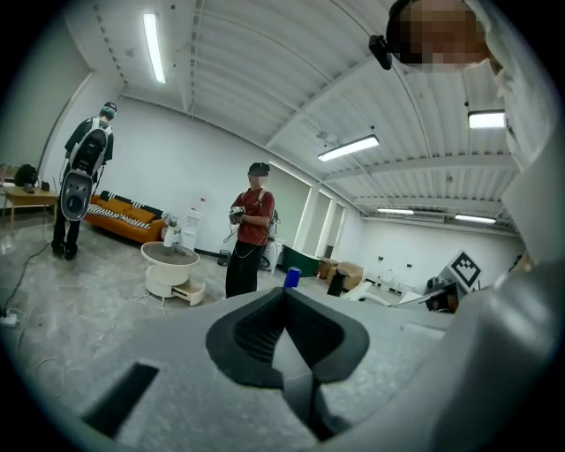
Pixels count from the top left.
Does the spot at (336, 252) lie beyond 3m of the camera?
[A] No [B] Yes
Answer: [B]
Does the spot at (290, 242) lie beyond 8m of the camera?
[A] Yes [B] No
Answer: [B]
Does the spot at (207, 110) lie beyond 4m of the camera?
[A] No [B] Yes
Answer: [A]
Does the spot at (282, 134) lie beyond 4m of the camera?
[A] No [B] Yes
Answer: [A]
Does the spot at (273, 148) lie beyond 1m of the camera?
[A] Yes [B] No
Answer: [A]
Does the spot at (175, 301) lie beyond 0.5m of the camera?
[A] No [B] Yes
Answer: [B]
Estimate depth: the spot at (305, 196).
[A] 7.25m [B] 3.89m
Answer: [B]
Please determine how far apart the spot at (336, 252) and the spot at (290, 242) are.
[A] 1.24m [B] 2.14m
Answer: [B]
